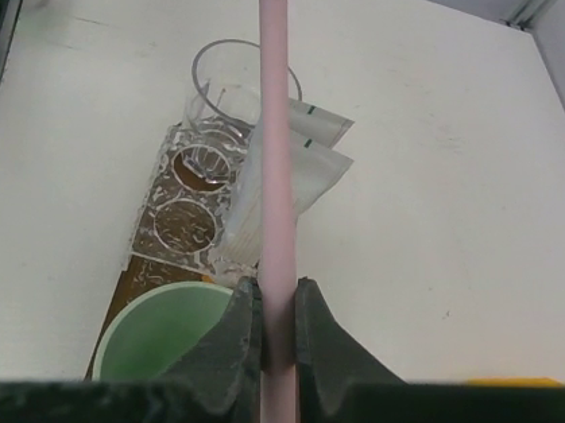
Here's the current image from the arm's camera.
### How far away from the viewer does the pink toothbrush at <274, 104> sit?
The pink toothbrush at <274, 104> appears at a camera distance of 0.130 m.

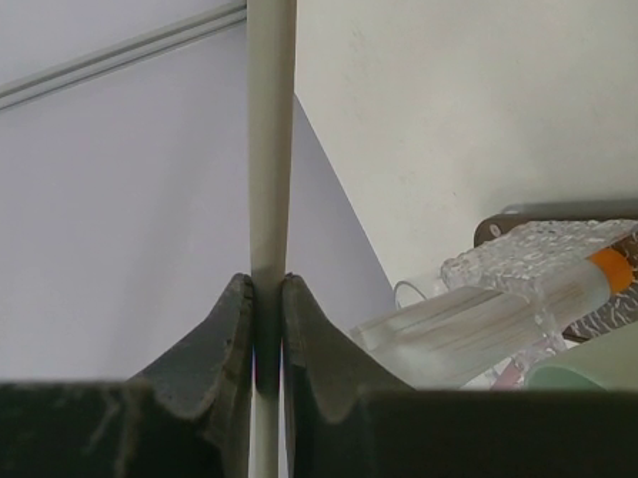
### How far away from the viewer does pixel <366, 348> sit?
Pixel <366, 348> appears at a camera distance of 0.315 m.

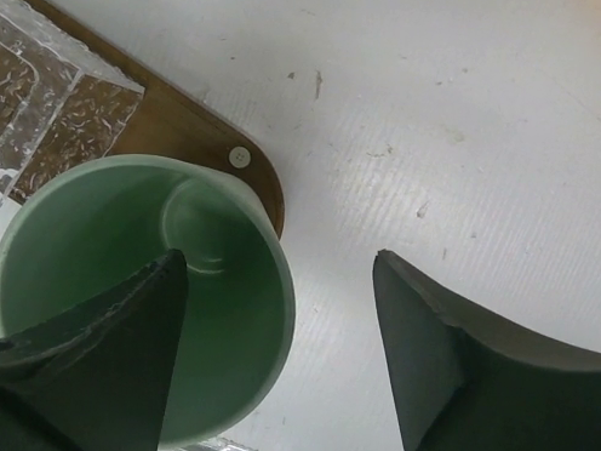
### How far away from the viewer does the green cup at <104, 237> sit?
The green cup at <104, 237> appears at a camera distance of 0.188 m.

